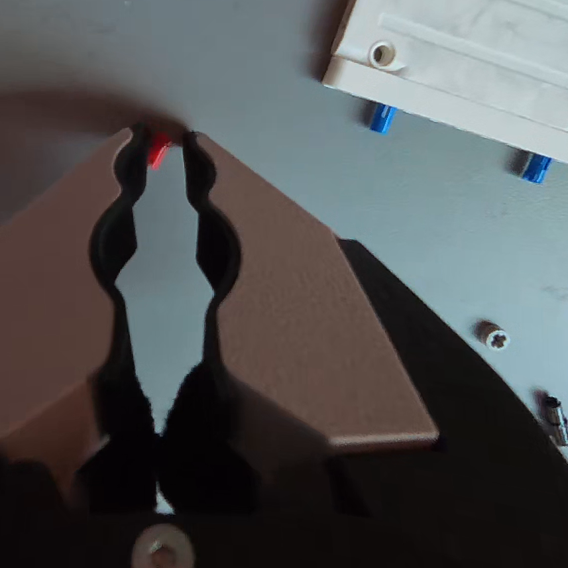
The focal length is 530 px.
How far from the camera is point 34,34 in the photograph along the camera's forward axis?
125 millimetres

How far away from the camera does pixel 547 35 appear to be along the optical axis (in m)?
0.151

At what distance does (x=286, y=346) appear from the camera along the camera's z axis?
79mm

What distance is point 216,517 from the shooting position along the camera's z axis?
0.187 feet

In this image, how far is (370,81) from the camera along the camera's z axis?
14.5 centimetres

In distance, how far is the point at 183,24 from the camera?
0.134 metres

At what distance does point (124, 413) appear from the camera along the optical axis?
17.5 cm

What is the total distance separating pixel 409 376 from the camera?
8.0cm
